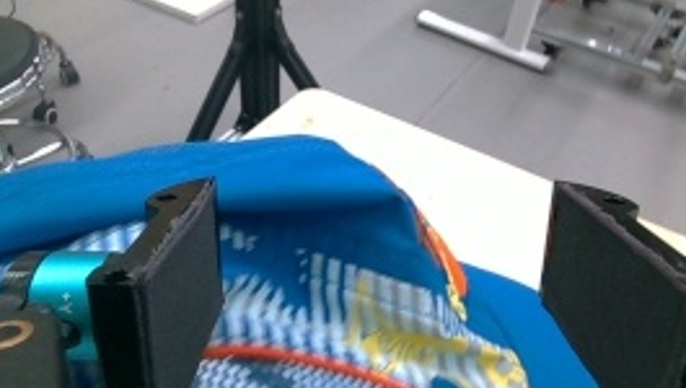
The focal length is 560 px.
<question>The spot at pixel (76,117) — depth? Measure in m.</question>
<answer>1.563</answer>
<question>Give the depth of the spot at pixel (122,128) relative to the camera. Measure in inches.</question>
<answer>61.0</answer>
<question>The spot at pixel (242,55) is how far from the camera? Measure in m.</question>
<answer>1.314</answer>
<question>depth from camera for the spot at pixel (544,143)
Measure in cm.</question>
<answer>164.9</answer>
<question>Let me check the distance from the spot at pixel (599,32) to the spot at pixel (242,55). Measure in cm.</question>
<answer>151.5</answer>
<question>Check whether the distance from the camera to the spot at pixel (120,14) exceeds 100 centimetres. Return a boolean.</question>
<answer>True</answer>
